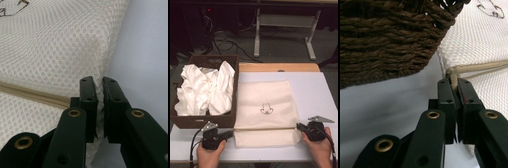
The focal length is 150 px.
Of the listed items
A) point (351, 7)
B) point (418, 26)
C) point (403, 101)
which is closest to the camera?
point (351, 7)

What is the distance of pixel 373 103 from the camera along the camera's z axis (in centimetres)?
12.0

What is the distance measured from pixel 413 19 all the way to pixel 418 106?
0.07 m

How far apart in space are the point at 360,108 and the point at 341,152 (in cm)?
2.9

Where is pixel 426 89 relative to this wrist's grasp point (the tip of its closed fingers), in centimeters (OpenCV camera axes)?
(-1.8, -0.3, 3.1)

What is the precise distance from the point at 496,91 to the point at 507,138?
119mm

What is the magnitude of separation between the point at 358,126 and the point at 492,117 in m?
0.09

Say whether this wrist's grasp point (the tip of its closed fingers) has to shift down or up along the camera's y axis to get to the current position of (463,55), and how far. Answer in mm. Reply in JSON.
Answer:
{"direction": "up", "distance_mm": 35}

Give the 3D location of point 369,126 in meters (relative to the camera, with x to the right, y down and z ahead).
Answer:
(-0.038, 0.030, 0.111)

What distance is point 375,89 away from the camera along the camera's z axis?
12.5 cm

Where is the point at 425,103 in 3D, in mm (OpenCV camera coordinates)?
(1, 17, 136)

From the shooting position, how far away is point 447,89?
90mm

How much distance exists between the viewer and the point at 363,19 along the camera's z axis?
7.2cm

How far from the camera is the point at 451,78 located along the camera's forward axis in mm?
110

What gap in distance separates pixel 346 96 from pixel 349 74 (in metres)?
0.02

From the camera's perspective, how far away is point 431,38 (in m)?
0.10

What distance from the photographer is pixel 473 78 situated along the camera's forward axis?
0.15 meters

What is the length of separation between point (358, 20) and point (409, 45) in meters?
0.04

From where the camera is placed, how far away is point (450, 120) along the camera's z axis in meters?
0.08

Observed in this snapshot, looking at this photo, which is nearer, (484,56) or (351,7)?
(351,7)

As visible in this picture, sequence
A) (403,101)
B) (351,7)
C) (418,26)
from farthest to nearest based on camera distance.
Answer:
(403,101) → (418,26) → (351,7)

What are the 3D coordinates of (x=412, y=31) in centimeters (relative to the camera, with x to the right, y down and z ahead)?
(-0.7, -3.1, 9.2)

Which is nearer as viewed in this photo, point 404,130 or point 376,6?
point 376,6

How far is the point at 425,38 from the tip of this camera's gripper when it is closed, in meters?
0.04

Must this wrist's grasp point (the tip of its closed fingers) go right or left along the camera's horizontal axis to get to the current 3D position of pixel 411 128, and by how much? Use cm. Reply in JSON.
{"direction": "left", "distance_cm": 3.0}

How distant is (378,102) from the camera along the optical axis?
0.398ft

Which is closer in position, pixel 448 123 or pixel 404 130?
pixel 448 123
